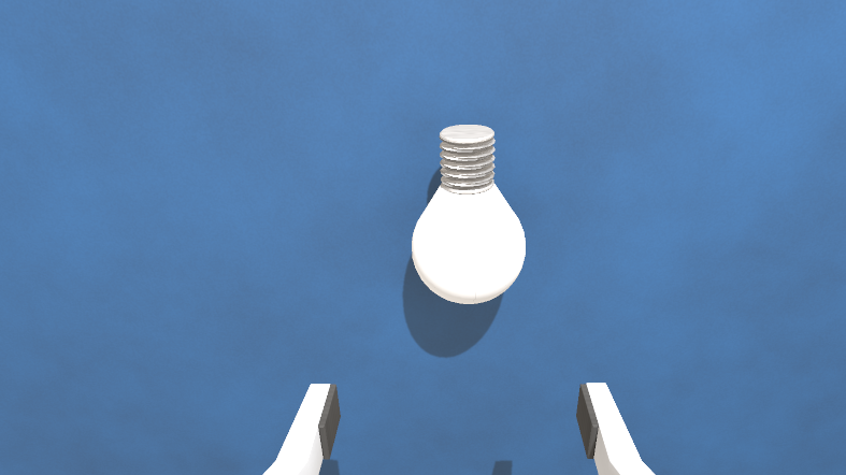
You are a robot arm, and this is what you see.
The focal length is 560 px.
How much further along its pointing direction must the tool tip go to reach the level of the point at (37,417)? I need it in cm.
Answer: about 6.4 cm
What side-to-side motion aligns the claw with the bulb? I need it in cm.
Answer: right: 0.3 cm
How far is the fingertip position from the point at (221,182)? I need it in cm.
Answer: about 11.1 cm
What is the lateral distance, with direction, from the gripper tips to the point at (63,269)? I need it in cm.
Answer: left: 14.6 cm
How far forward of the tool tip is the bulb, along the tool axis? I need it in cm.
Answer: about 3.4 cm
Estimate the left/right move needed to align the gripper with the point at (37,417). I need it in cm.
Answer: left: 18.2 cm
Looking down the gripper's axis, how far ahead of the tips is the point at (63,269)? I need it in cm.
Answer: about 6.4 cm
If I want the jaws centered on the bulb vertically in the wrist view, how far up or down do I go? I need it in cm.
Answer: up: 3.7 cm
